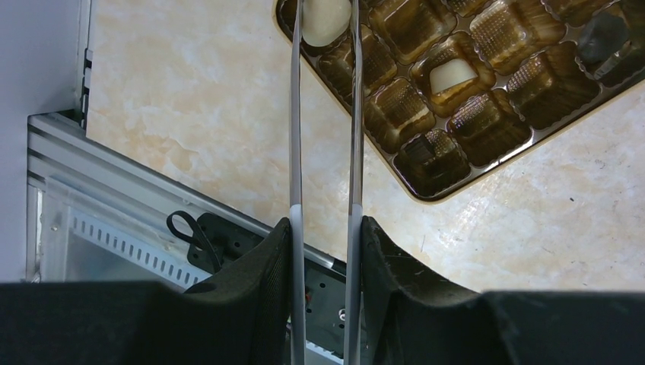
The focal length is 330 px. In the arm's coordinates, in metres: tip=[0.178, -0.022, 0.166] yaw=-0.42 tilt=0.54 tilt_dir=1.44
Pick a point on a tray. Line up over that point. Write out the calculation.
Tray: pixel (551, 52)
Spot straight below the gripper: (357, 144)
Gap right in the picture ≈ 0.130 m
Gap up in the picture ≈ 0.076 m
Picture right, in the arm's axes = (cos(yaw), sin(yaw)) = (cos(-0.42), sin(-0.42)) = (0.913, -0.408)
Picture up, in the arm's axes = (-sin(yaw), cos(yaw)) = (0.408, 0.913)
Move = gap right × picture right + gap up × picture up = 0.130 × (0.913, -0.408) + 0.076 × (0.408, 0.913) = (0.150, 0.016) m
Goal = tip + move = (0.178, -0.022) + (0.150, 0.016) = (0.328, -0.006) m
Distance to move = √(0.150² + 0.016²) = 0.151 m
Already lined up (within 0.02 m)? 0.151 ≥ 0.02, so no
